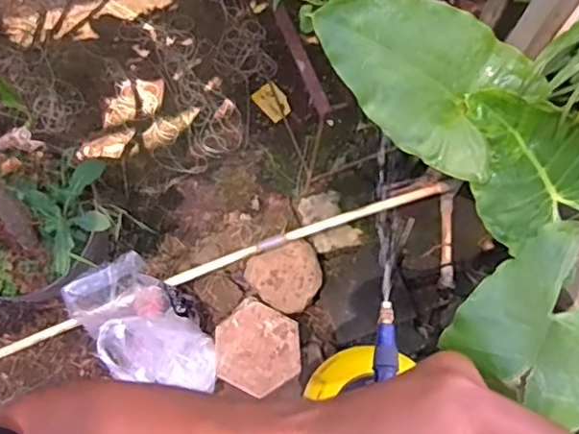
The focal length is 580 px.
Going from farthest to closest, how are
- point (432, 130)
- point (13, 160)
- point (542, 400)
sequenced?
point (13, 160) → point (432, 130) → point (542, 400)

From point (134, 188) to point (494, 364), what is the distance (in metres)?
1.170

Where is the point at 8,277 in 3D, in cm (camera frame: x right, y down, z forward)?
(-65.7, 14.2, 133.7)

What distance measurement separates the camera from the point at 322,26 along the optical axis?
0.881 meters

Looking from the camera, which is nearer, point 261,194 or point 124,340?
point 124,340

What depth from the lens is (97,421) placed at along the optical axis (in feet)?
1.050

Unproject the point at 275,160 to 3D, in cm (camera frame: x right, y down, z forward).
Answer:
(-4.1, -15.9, 165.5)

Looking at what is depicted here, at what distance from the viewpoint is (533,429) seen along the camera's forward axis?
0.219m

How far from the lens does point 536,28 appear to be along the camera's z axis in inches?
34.00

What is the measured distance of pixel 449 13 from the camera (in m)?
0.904

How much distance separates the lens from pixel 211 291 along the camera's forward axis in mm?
1505

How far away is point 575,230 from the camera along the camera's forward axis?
80.9 cm

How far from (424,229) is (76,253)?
87.4cm

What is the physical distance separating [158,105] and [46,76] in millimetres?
371

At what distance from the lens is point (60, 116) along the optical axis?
67.56 inches

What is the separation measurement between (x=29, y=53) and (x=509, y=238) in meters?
1.529

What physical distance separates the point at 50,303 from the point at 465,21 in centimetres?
122.6

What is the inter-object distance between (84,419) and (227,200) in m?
1.313

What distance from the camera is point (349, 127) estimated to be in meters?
1.656

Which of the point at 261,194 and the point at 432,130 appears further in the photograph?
the point at 261,194

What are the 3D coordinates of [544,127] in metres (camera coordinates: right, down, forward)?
(0.405, -0.143, 0.948)

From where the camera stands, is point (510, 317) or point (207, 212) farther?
point (207, 212)

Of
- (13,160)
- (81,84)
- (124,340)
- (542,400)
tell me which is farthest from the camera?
(81,84)
